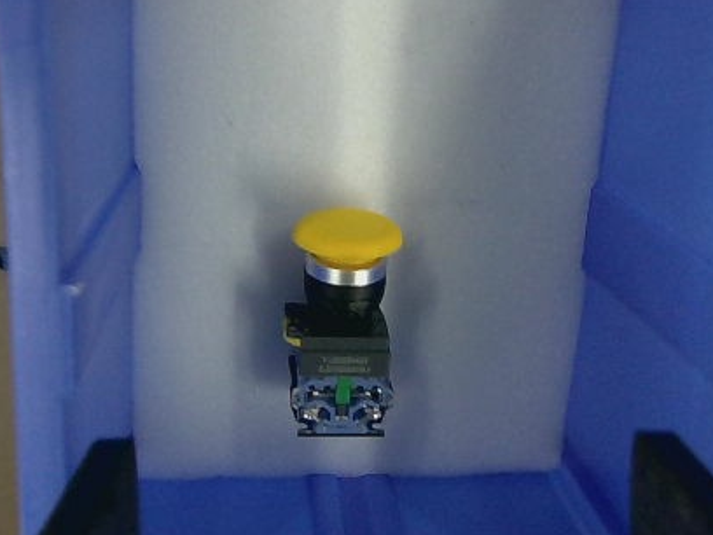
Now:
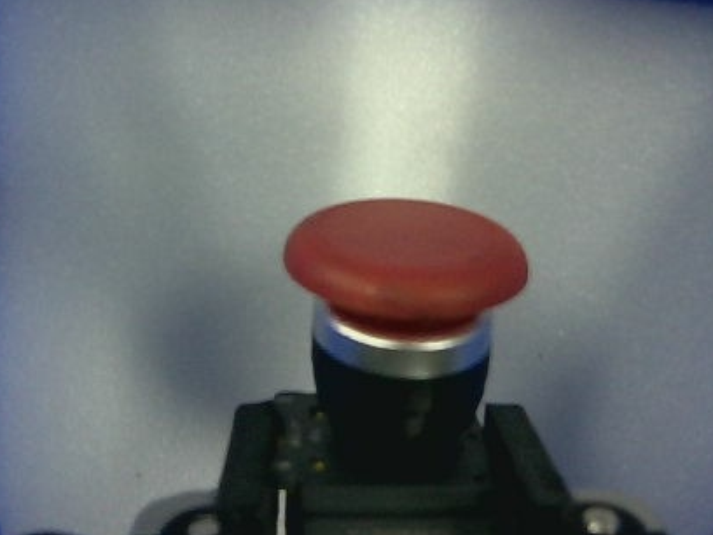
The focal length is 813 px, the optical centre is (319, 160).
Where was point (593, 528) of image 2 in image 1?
on the gripper
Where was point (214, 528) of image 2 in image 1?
on the gripper
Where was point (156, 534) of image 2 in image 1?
on the gripper
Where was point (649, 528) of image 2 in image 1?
on the gripper
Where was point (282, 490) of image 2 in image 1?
on the gripper
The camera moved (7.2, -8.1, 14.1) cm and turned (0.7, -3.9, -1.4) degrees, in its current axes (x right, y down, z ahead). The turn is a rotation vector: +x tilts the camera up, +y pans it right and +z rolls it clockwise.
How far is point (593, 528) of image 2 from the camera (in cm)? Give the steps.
In image 1: it moves with the camera, so can't triangulate
Depth ≈ 11.0 cm
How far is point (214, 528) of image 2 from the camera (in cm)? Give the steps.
In image 1: it moves with the camera, so can't triangulate
Depth ≈ 11.2 cm
